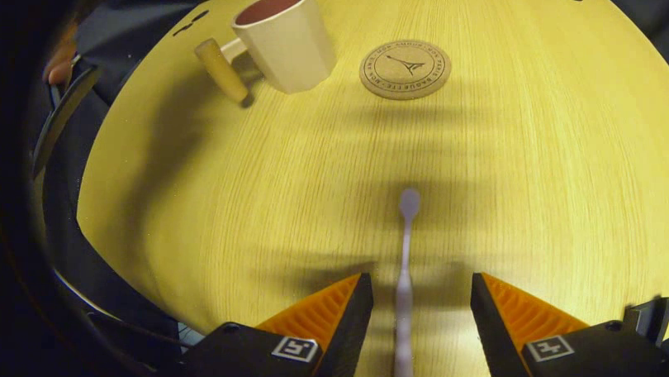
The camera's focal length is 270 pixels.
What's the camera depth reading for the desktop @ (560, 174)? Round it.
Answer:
About 15 centimetres.
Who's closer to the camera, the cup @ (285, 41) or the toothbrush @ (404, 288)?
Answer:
The toothbrush.
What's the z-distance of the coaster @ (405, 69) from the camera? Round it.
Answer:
About 23 centimetres.
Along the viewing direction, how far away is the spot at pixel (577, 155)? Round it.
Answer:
About 15 centimetres.
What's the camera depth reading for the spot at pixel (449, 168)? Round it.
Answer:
About 18 centimetres.
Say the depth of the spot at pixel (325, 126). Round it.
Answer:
About 23 centimetres.
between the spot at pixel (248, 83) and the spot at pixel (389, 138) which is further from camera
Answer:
The spot at pixel (248, 83).
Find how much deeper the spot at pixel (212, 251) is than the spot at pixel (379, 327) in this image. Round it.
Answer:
About 6 centimetres.
